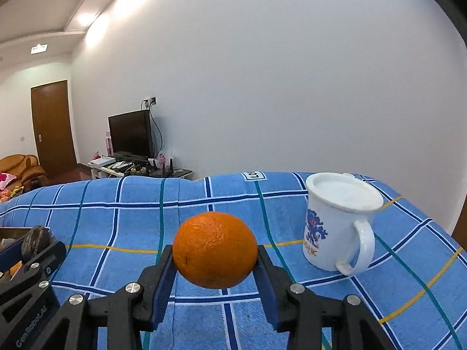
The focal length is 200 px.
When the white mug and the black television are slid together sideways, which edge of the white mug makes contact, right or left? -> left
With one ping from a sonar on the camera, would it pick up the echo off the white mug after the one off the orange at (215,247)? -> yes
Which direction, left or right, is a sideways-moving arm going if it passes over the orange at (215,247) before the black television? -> left
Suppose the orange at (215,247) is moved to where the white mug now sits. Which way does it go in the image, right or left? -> right
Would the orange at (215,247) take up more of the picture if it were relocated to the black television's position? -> no
